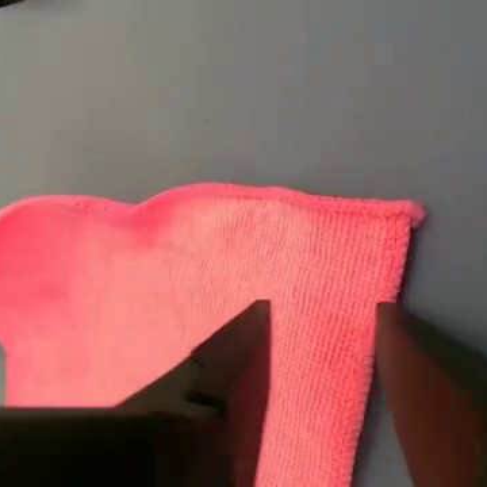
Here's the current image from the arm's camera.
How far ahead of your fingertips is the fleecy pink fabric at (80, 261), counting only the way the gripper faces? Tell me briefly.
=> Close to 9.9 cm.
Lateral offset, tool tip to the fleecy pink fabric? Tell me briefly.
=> About 10.8 cm to the left, I think.
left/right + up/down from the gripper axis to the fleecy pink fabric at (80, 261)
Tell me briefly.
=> Shift 10.8 cm to the left and 2.6 cm down.
